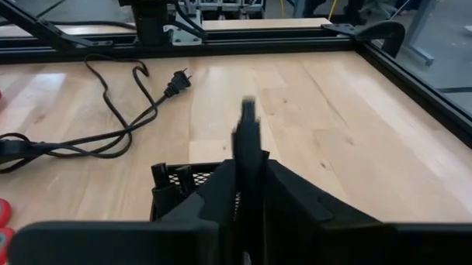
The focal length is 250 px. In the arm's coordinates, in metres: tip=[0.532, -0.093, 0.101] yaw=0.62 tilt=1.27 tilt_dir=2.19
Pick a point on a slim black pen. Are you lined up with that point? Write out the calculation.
Slim black pen: at (247, 129)
Spot straight below the gripper: (248, 169)
Offset right in the image ≈ -0.001 m
Offset up in the image ≈ 0.008 m
Image right, in the arm's axes = (cos(yaw), sin(yaw)) = (cos(0.62), sin(0.62)) = (0.814, 0.581)
Image up, in the arm's axes = (-sin(yaw), cos(yaw)) = (-0.581, 0.814)
Move = offset right · image right + offset up · image up = -0.001 · (0.814, 0.581) + 0.008 · (-0.581, 0.814) = (-0.005, 0.006) m
New position = tip + move = (0.532, -0.093) + (-0.005, 0.006) = (0.527, -0.087) m
Length of the move = √((-0.005)² + 0.006²) = 0.008 m
Lined up (within 0.02 m)? 0.008 < 0.02, so yes
